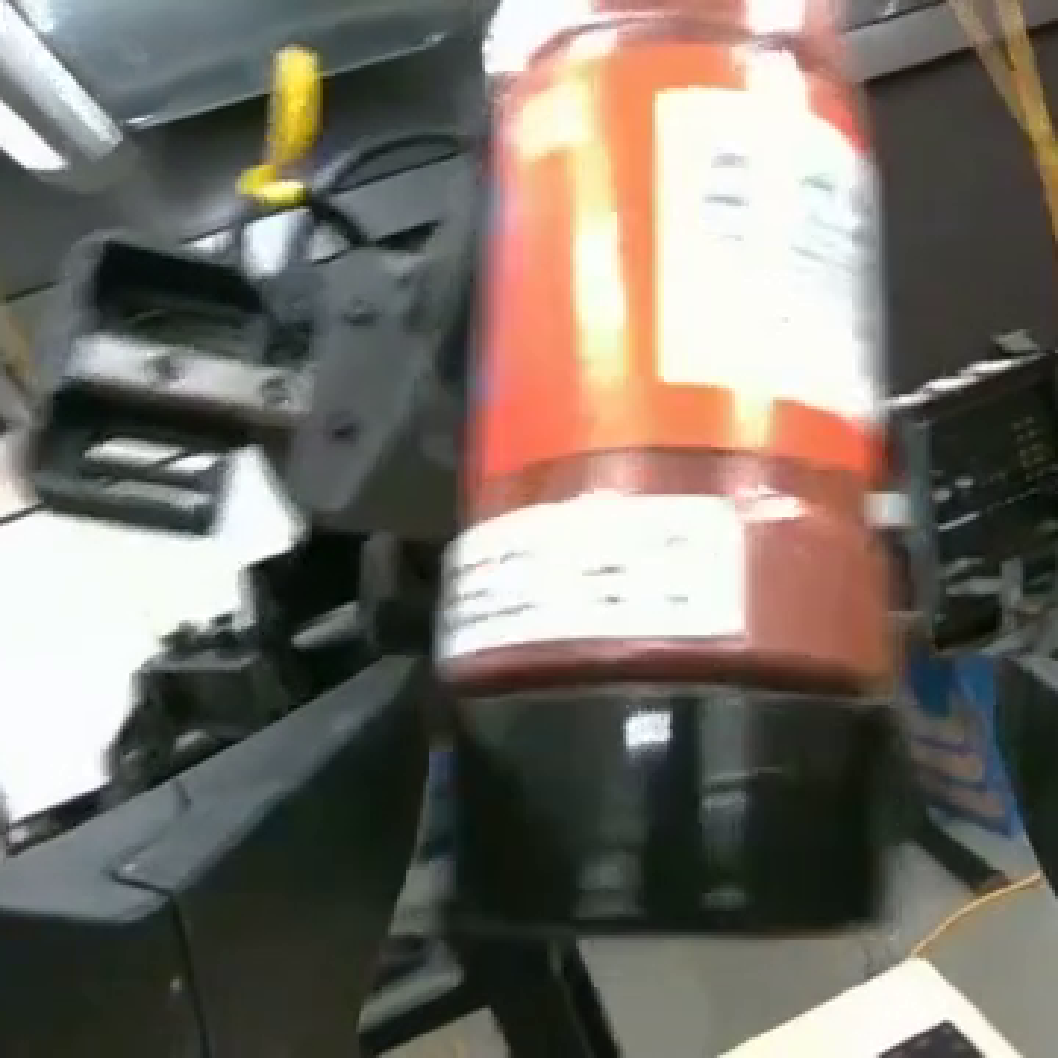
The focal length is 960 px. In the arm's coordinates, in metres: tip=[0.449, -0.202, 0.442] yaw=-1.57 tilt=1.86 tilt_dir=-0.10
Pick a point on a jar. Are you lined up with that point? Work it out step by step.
Jar: at (677, 442)
Going straight down, the gripper lands at: (731, 691)
Gap right in the image ≈ 0.002 m
Gap up in the image ≈ -0.016 m, after correcting for the viewing angle (in raw pixels, the point is above the landing spot)
Image right, in the arm's axes = (cos(yaw), sin(yaw)) = (cos(-1.57), sin(-1.57)) = (0.001, -1.000)
Image up, in the arm's axes = (-sin(yaw), cos(yaw)) = (1.000, 0.001)
Move = gap right · image right + gap up · image up = 0.002 · (0.001, -1.000) + (-0.016) · (1.000, 0.001) = (-0.016, -0.002) m
New position = tip + move = (0.449, -0.202) + (-0.016, -0.002) = (0.433, -0.204) m
Distance to move = √((-0.016)² + (-0.002)²) = 0.016 m
Lined up (within 0.02 m)? 0.016 < 0.02, so yes
